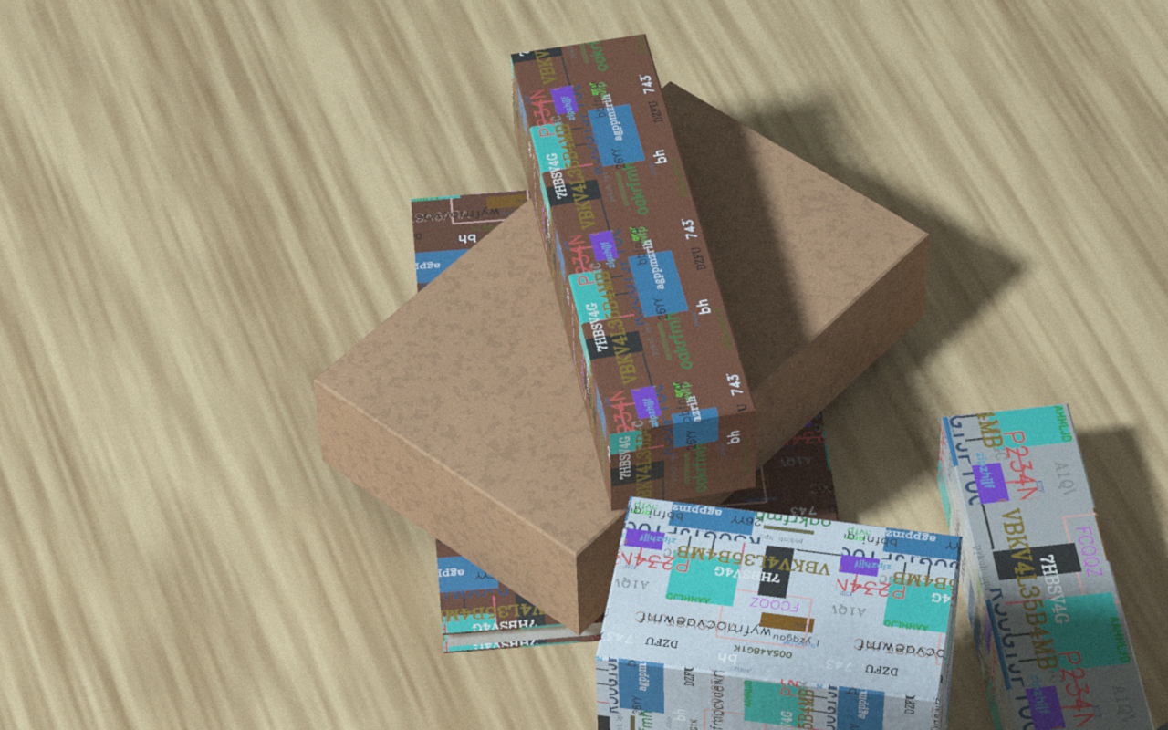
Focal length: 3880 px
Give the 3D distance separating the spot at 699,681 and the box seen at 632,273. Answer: Close to 0.2 m.
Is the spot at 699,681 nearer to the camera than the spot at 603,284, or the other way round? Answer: The spot at 699,681 is closer.
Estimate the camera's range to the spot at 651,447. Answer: It's 1.3 m away.
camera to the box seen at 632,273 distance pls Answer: Roughly 1.3 m.
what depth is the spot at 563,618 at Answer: Close to 1.3 m.
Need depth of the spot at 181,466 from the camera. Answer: Maybe 1.4 m.
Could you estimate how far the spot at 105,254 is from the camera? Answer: 1.4 m, roughly.
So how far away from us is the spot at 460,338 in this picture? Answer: Maybe 1.3 m.
